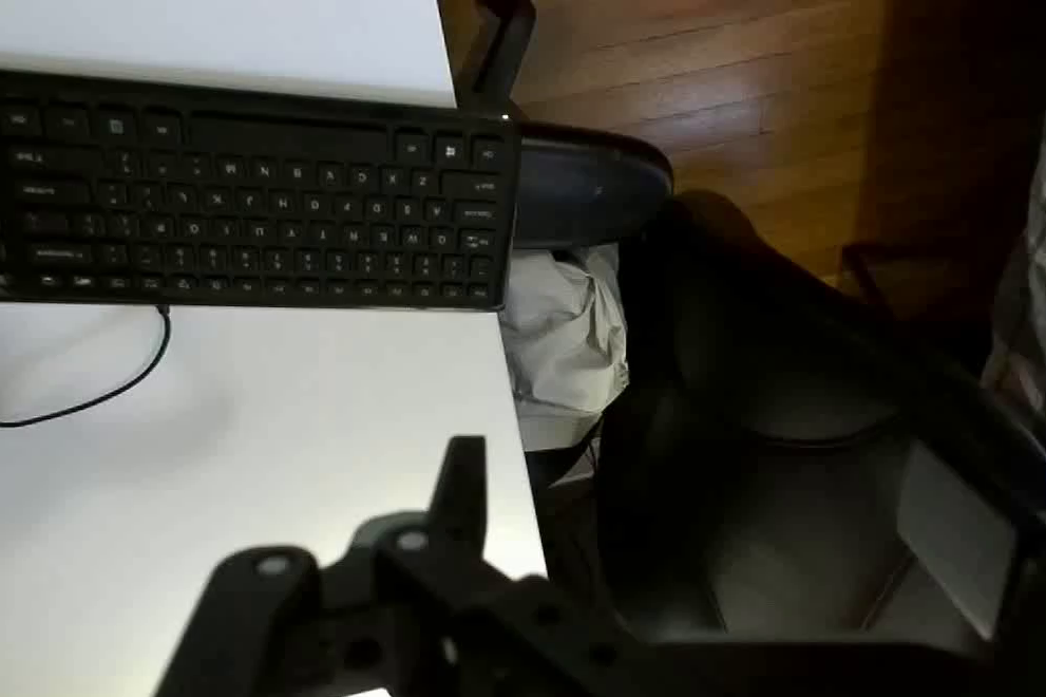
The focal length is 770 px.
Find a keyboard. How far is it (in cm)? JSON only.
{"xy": [67, 188], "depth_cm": 44.7}
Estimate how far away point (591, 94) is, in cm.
129.2
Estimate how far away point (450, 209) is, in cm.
50.7
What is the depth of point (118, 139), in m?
0.441
